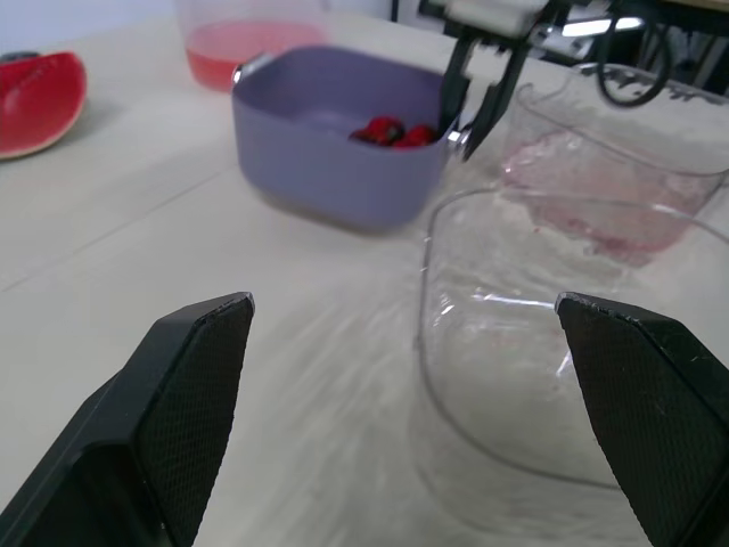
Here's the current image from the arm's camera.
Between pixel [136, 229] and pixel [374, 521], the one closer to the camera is pixel [374, 521].
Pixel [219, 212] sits 0.324 m from the camera.
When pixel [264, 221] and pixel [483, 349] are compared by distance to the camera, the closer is pixel [483, 349].
